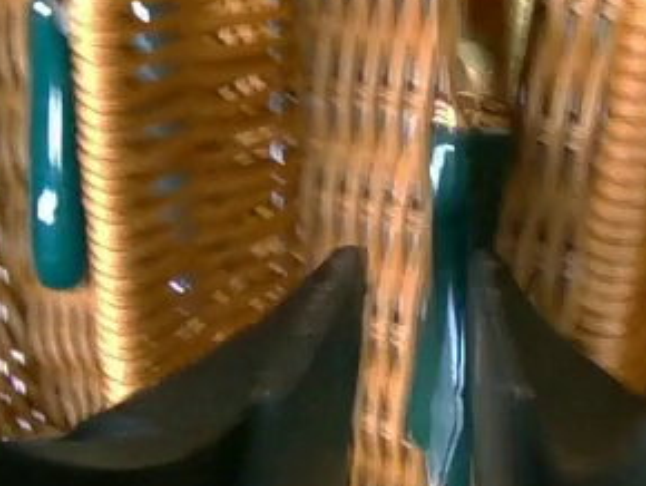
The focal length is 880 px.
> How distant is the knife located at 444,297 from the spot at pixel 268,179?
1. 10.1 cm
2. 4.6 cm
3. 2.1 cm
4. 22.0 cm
2.
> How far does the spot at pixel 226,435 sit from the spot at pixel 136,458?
1.2 cm
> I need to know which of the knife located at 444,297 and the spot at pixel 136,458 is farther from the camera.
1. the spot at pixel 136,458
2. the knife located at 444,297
2.
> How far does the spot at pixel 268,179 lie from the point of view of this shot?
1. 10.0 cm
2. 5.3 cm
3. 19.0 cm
3.
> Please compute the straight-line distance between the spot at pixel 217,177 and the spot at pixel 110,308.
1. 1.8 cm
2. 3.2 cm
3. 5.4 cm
2.
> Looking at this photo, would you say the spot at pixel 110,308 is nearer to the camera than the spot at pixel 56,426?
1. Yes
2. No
1.
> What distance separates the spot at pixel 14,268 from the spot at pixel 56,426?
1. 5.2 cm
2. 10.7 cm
1.
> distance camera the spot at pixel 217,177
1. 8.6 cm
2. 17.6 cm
2.
